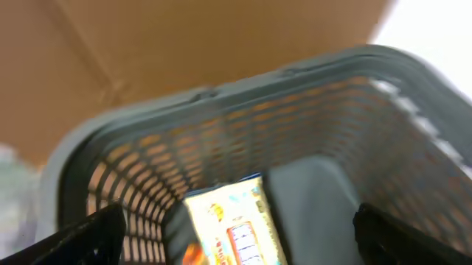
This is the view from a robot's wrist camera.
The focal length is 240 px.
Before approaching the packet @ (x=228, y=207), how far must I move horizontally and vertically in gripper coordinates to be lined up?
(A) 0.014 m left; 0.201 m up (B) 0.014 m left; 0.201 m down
(B)
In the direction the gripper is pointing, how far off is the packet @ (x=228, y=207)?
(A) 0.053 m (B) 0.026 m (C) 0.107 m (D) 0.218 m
(D)
